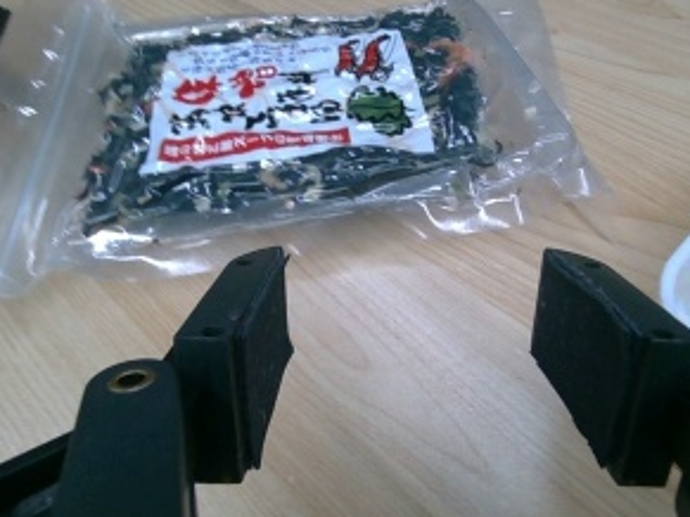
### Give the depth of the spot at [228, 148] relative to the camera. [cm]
20.9 centimeters

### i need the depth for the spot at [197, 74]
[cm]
24.7 centimeters

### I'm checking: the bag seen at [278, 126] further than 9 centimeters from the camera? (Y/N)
Y

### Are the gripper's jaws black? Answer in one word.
Yes

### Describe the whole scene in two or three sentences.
Two black gripper jaws are held open above a light wood-grain surface. Beyond them lies a clear plastic package of dark, dried-looking contents, with a white label bearing red and black writing and red and green drawings. Part of a white object is visible at the right edge.

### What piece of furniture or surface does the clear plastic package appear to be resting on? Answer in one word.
Table

